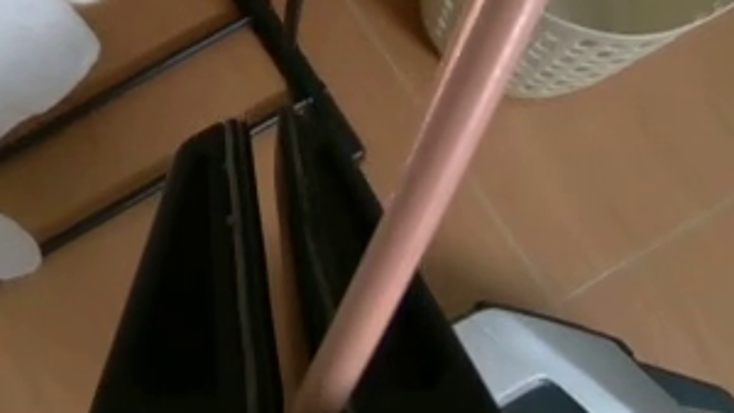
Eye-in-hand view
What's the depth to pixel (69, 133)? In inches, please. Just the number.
46.0

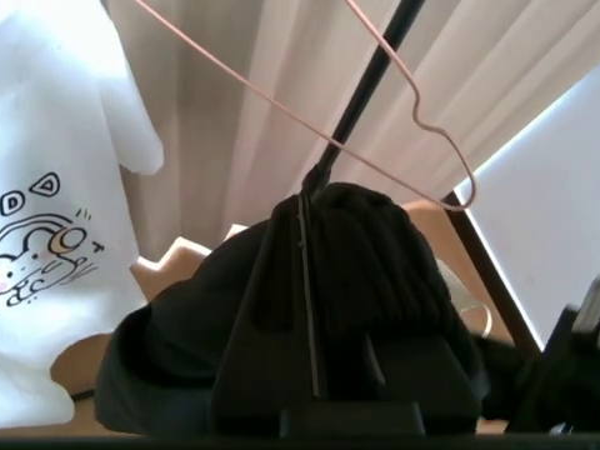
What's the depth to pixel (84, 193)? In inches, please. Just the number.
20.7

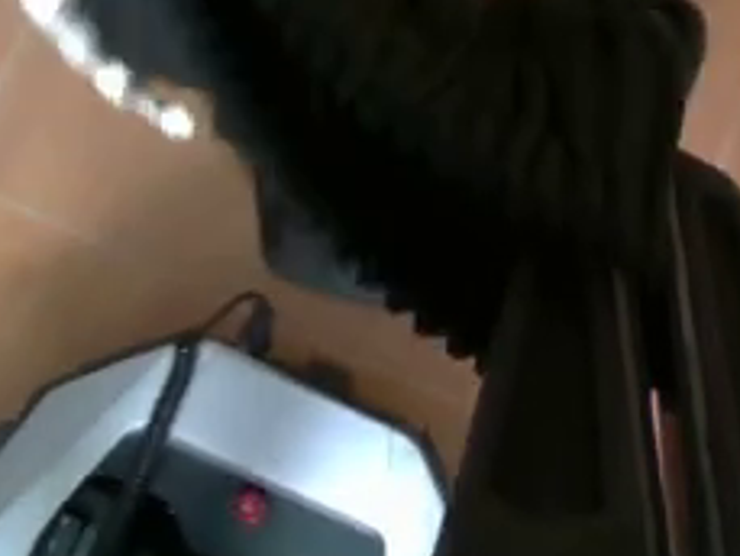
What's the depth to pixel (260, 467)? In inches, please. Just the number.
38.6

